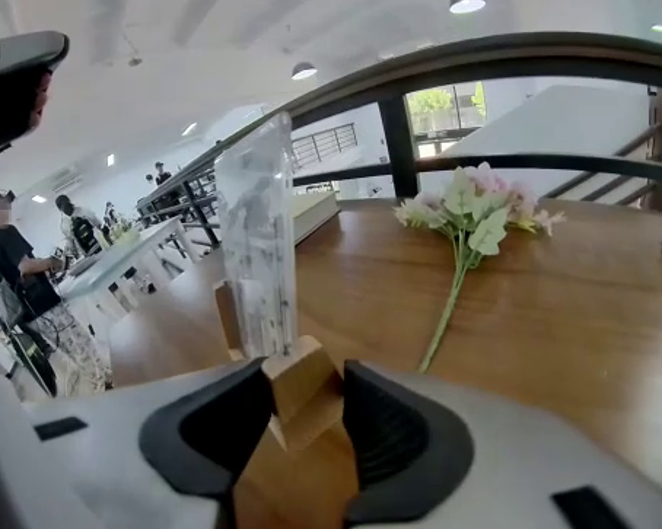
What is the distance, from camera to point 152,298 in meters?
0.397

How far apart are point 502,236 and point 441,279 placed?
3.29 inches

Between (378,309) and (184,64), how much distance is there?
556.9 cm

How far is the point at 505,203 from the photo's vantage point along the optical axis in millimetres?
239

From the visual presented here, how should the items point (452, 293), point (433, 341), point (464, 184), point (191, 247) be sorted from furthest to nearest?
point (191, 247)
point (464, 184)
point (452, 293)
point (433, 341)

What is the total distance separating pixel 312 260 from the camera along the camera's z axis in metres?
0.346

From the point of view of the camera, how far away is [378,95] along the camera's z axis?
1.282 feet

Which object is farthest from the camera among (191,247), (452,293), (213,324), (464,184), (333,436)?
(191,247)

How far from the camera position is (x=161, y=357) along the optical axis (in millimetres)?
243

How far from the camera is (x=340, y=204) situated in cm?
52.7

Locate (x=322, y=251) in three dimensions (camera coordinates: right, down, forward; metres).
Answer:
(-0.013, -0.021, 0.359)

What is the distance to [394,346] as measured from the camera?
18.5cm

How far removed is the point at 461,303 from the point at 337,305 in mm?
128

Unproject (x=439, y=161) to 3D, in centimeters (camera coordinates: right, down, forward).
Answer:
(24.3, -22.4, 43.3)

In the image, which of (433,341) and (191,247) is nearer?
(433,341)

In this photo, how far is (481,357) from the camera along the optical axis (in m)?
0.150

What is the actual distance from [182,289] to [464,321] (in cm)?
47.2

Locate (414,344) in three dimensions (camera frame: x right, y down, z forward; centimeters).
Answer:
(7.2, 6.9, 18.0)

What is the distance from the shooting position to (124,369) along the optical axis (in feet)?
0.762

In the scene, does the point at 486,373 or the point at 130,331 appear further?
the point at 130,331

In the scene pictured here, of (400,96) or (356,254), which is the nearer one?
(356,254)

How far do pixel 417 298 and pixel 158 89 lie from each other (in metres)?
5.604

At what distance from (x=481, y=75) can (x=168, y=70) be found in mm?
5356
